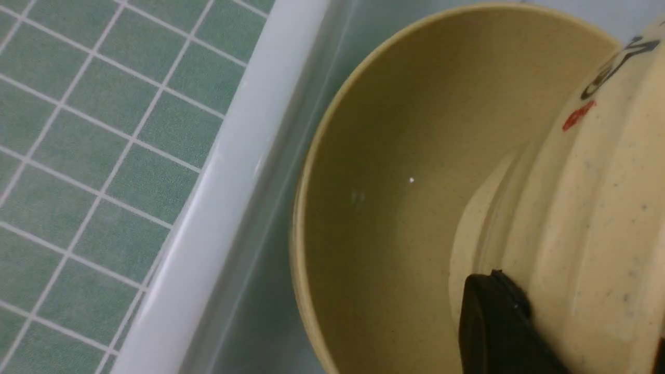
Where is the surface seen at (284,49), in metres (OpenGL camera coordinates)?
(-0.020, 0.057, -0.186)

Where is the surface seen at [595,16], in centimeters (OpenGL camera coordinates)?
(21.3, 14.3, -38.4)

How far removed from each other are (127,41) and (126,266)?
154mm

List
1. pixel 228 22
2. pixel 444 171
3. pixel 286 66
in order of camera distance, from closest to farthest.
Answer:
pixel 286 66
pixel 444 171
pixel 228 22

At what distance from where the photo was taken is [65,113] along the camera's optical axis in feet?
1.026

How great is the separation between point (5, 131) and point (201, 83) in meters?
0.128

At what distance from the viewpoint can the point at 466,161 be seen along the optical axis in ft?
0.863

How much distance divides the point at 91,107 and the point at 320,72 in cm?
19.3

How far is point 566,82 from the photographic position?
246mm

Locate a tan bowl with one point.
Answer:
(587, 207)

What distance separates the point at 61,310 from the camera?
298 mm

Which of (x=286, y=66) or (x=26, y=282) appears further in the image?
(x=26, y=282)

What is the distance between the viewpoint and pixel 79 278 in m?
0.302

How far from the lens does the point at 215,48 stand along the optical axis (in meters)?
0.335

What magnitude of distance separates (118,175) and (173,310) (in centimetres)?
18.1

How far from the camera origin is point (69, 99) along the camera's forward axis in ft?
1.031

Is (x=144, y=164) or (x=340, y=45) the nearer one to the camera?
(x=340, y=45)

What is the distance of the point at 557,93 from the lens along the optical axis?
0.249 metres
